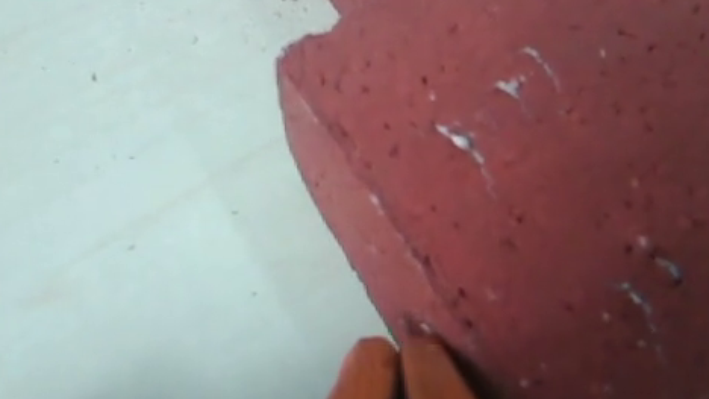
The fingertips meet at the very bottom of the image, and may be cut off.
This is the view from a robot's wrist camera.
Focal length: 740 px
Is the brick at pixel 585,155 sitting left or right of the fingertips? Right.
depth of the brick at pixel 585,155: It's 10.9 centimeters away.
